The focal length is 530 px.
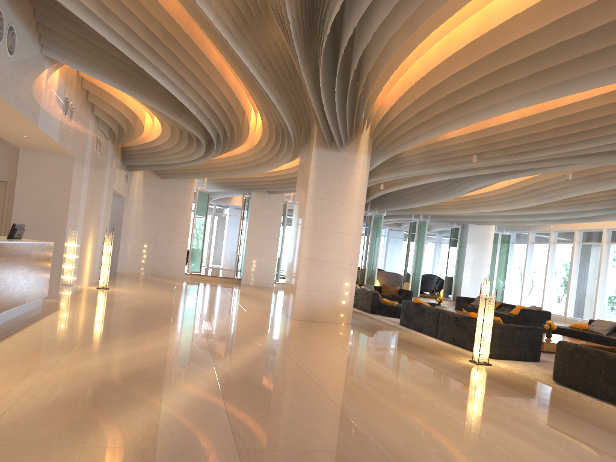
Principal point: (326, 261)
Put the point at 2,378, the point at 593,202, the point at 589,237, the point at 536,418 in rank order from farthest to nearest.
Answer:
the point at 589,237 > the point at 593,202 > the point at 536,418 > the point at 2,378

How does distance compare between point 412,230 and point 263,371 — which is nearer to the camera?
point 263,371

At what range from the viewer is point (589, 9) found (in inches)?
201

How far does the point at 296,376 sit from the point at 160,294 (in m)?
7.96

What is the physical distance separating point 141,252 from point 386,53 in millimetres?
14731

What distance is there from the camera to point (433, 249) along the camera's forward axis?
3053 cm

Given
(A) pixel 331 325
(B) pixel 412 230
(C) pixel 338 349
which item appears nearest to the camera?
(C) pixel 338 349

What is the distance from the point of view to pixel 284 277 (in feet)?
82.9

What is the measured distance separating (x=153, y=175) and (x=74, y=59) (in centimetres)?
1245

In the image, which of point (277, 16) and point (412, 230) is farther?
point (412, 230)

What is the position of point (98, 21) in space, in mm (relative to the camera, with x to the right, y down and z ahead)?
(-2531, -2675, 5934)

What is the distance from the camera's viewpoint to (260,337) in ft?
26.5

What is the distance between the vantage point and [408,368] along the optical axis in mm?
6958

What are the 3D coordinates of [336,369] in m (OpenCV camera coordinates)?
(0.12, 1.28, 6.37)

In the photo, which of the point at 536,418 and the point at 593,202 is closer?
the point at 536,418

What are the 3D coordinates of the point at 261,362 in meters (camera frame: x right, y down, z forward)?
(-0.75, 1.18, 6.24)

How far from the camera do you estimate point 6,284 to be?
261 inches

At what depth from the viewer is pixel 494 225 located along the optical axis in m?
22.8

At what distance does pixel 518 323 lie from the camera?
48.4 feet

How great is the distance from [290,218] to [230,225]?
10.6 feet

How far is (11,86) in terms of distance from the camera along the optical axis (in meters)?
5.98

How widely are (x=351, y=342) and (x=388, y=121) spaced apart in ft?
13.1

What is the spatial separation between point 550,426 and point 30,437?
4.22m
